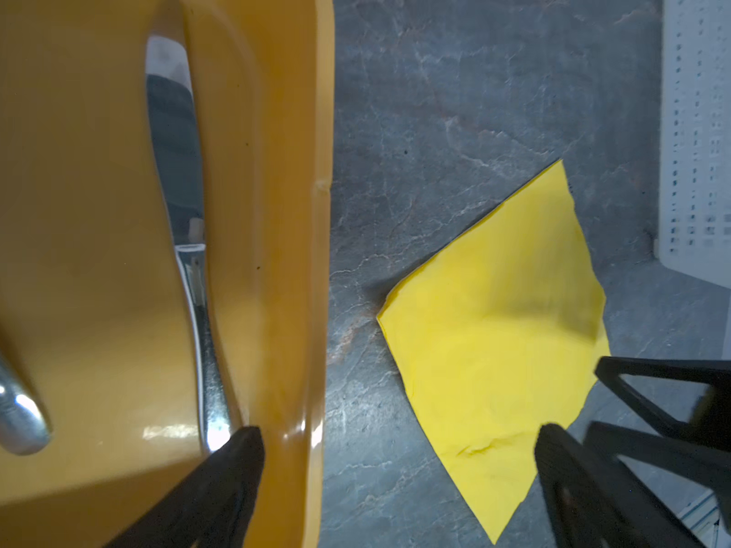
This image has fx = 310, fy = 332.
Input: how far between the surface at (581, 527) and the orange tub at (68, 190)
[meters]
Output: About 0.195 metres.
Input: Depth reading at the surface at (671, 57)? [meters]
Output: About 0.258 metres.
Input: What is the true 3D distance from the surface at (606, 413) to the surface at (555, 397)? [meters]
Output: About 0.094 metres.
Input: Length of the straight line joining the surface at (58, 181) and the surface at (671, 57)? [meters]
Output: About 0.449 metres.
Input: How far apart are the surface at (206, 489) and the surface at (696, 27) in real space, point to point? [meters]
Output: About 0.440 metres.
